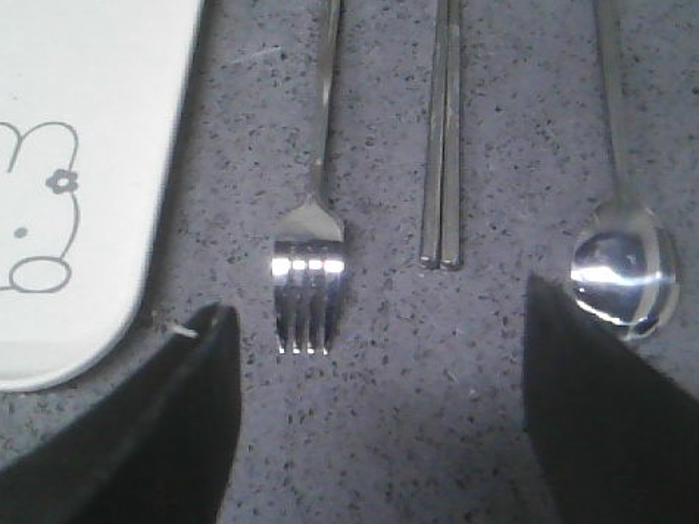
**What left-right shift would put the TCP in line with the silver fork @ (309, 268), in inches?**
Around 1.0 inches left.

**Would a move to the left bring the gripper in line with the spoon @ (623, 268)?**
No.

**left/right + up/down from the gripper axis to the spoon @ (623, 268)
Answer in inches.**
Shift 3.3 inches right and 2.2 inches down.

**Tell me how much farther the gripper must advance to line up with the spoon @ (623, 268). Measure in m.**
0.129 metres forward.

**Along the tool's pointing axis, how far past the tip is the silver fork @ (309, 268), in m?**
I'd say 0.128 metres.

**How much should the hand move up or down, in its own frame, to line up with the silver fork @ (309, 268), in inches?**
It's 2.2 inches down in the gripper's frame.

